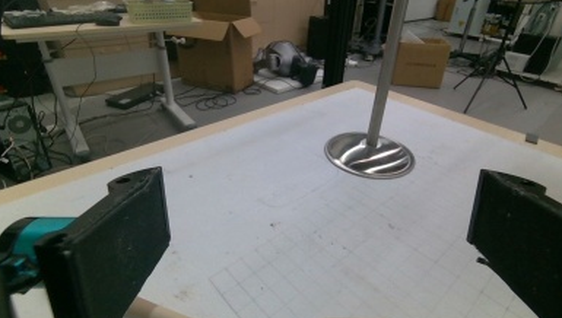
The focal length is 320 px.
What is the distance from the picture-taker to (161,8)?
146.4 centimetres

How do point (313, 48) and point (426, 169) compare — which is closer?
point (426, 169)

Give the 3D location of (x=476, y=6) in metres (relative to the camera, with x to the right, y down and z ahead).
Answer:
(2.573, -2.007, 4.115)

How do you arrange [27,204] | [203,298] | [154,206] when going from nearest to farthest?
1. [154,206]
2. [203,298]
3. [27,204]

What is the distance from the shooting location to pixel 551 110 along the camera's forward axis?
2.46 meters

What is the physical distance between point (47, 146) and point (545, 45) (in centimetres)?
410.7

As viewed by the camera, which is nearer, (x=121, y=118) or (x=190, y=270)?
(x=190, y=270)

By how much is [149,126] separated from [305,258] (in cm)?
186.4

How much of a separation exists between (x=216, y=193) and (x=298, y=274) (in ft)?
0.56

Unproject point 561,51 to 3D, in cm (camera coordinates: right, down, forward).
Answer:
(278.6, -106.7, 309.4)

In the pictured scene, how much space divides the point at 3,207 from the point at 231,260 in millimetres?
304

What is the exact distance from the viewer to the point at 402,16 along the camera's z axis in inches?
16.27

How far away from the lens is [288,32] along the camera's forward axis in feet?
10.91

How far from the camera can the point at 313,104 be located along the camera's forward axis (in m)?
0.71

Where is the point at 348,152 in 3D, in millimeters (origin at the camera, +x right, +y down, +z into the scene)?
(111, -11, 524)

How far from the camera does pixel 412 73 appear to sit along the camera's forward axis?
2782mm

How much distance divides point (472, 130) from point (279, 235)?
0.48 metres

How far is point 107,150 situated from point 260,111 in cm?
137.2

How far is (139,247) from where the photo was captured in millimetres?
74

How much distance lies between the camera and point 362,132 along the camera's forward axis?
60.4 cm

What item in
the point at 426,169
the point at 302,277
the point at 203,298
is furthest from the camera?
the point at 426,169

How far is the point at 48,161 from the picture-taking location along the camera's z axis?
151.3 cm

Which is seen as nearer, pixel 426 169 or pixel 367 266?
pixel 367 266
